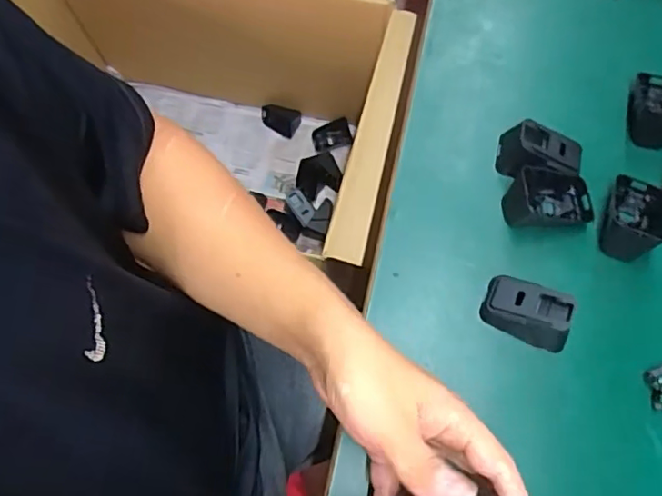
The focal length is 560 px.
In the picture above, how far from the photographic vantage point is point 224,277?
39.3 cm

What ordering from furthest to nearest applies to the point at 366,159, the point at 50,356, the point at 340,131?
the point at 340,131
the point at 366,159
the point at 50,356

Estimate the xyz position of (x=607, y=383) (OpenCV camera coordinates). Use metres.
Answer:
(0.213, 0.104, 0.419)

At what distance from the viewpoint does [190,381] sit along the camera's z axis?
1.370ft

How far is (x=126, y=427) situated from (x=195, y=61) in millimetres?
702

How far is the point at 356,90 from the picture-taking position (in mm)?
888

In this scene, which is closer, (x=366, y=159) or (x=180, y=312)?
(x=180, y=312)

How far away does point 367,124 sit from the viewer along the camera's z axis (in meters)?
0.739

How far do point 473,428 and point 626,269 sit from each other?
0.218 m

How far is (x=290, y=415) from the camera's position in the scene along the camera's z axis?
0.586 metres

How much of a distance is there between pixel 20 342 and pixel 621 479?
396 millimetres

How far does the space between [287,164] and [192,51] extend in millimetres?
237

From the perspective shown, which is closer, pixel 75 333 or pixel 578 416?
pixel 75 333

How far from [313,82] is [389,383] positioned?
659 mm

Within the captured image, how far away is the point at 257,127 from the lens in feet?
3.325

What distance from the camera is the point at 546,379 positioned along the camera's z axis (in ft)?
1.385

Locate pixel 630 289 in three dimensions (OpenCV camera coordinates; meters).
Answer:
(0.245, 0.034, 0.446)

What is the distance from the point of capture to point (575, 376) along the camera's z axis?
42.2 centimetres

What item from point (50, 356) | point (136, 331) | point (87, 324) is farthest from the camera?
point (136, 331)

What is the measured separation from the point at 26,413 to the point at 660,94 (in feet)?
1.755

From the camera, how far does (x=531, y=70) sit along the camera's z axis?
0.515 metres

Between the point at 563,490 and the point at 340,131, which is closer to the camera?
the point at 563,490

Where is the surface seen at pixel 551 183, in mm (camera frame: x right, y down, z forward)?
(183, -54, 455)
